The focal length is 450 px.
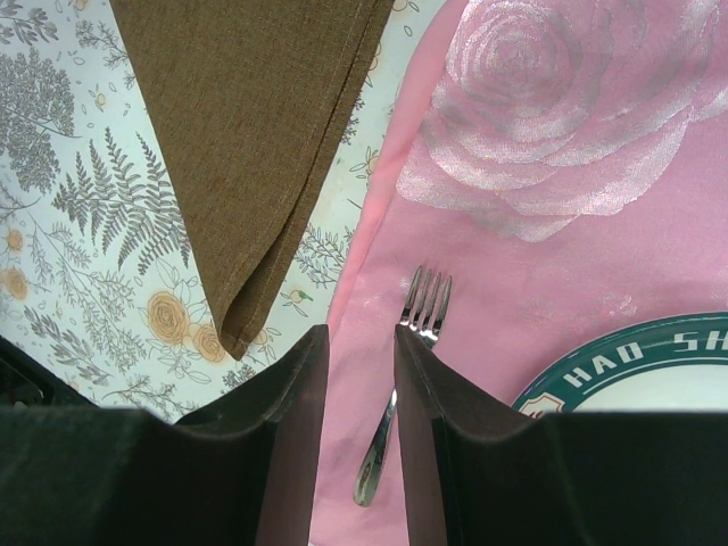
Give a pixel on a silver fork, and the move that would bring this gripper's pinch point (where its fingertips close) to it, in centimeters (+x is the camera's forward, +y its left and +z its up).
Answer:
(421,307), offset (8.8, -3.2, 0.3)

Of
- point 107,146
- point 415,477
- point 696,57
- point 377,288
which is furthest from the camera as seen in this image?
point 107,146

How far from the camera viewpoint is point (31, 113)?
1.113 ft

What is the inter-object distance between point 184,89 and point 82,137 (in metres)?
0.104

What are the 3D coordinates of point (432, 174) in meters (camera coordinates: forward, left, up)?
(0.217, -0.033, 0.050)

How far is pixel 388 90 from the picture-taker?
23.0 centimetres

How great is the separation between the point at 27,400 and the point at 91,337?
11.7 cm

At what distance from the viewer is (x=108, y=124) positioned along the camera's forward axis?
1.019 ft

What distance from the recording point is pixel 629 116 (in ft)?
0.606

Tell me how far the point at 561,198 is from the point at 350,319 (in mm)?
125

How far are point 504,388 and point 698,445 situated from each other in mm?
209

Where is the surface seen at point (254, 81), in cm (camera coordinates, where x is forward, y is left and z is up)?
(25.9, 6.4, 11.5)

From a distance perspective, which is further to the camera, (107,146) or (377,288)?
(107,146)

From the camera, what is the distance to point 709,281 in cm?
18.8

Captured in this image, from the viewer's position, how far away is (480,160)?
0.685ft

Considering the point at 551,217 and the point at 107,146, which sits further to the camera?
the point at 107,146

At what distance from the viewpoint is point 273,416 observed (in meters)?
0.075

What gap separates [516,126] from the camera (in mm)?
199
